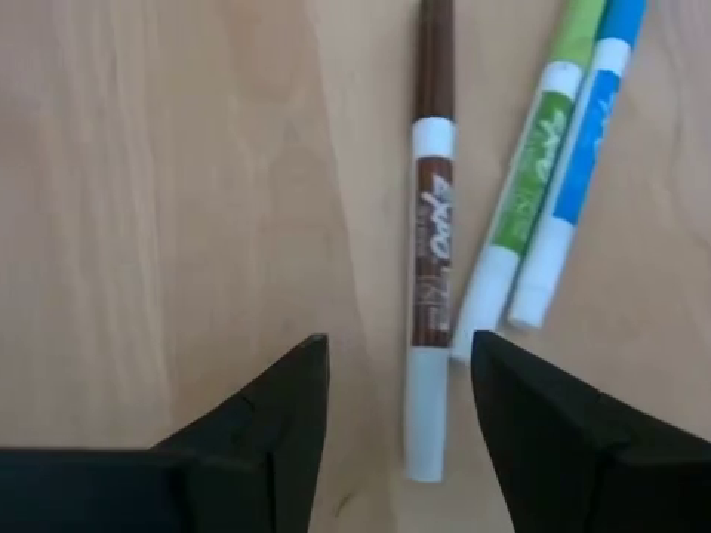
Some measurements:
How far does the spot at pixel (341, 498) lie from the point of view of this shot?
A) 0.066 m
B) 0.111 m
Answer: B
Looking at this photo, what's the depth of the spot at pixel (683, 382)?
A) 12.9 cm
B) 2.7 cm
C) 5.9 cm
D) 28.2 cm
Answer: A
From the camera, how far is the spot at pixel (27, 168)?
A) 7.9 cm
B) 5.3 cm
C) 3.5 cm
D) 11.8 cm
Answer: D
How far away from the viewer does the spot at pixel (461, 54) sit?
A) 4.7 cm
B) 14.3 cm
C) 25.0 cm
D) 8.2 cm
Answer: B
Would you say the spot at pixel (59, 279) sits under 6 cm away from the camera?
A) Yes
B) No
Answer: B
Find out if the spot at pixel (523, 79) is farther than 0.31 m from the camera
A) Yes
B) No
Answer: B
